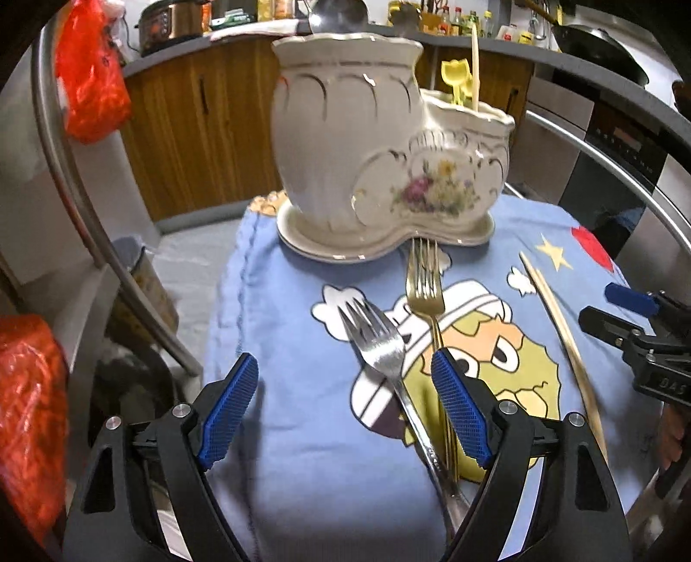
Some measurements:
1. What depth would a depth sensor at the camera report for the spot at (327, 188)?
13.7cm.
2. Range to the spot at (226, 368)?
13.2cm.
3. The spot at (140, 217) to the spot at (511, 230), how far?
119.8cm.
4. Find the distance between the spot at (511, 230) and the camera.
23.4cm.
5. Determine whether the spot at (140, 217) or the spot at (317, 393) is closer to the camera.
The spot at (317, 393).
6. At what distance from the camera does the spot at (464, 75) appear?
14.7cm.
